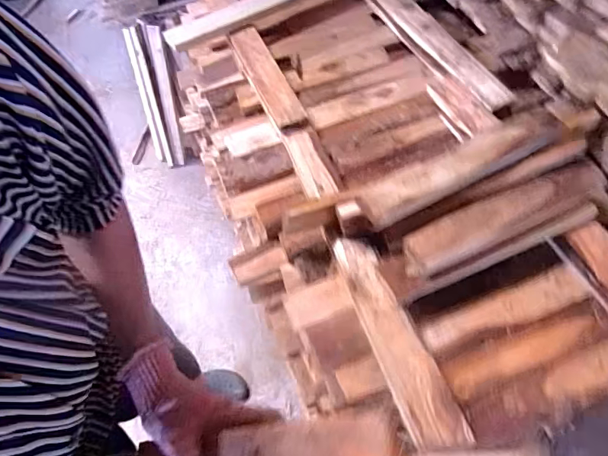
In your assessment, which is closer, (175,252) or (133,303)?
(133,303)

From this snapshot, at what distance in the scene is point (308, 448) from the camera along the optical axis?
314 millimetres

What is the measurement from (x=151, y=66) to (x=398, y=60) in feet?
3.111

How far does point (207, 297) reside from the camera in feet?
4.681

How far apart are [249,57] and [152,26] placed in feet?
2.488

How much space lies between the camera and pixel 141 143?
1.773 m

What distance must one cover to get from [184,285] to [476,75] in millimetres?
1062

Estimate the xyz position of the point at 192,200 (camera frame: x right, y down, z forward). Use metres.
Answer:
(-0.401, -0.100, 1.595)

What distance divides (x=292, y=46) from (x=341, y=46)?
0.320 ft

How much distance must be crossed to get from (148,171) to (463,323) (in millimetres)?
1443

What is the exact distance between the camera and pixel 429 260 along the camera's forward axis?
0.555 metres

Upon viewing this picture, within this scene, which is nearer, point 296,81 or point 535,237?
point 535,237

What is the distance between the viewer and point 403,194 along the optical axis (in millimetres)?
556

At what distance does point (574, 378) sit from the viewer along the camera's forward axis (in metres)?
0.537

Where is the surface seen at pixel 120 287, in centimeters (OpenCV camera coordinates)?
(-17.1, 5.6, 41.3)

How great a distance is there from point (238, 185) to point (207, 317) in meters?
0.783

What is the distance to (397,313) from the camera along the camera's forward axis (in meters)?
0.554

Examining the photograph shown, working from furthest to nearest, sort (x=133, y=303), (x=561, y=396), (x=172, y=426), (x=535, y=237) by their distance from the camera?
(x=535, y=237) > (x=561, y=396) > (x=133, y=303) > (x=172, y=426)

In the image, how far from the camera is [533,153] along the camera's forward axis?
1.982 ft

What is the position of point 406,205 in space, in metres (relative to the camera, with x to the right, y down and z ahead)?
(0.129, -0.028, 0.556)

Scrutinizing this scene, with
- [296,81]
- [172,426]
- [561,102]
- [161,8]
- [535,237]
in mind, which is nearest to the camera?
[172,426]

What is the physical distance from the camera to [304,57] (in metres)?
0.874
